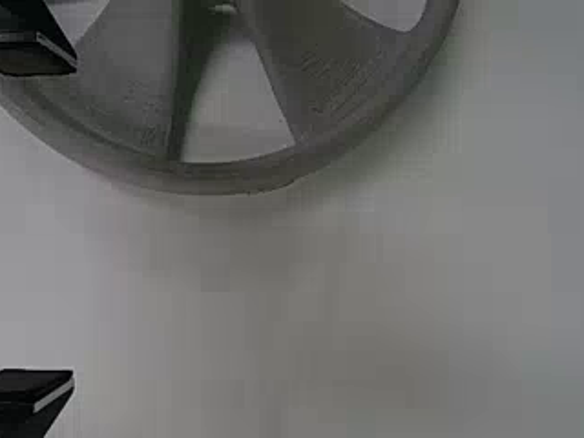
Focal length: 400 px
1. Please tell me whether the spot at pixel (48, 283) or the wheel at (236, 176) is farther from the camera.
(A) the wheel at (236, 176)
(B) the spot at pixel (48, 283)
B
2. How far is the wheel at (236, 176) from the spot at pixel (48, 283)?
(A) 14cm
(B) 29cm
A
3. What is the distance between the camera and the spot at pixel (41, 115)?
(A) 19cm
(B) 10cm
A
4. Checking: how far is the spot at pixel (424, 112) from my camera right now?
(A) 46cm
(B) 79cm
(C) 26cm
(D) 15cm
C
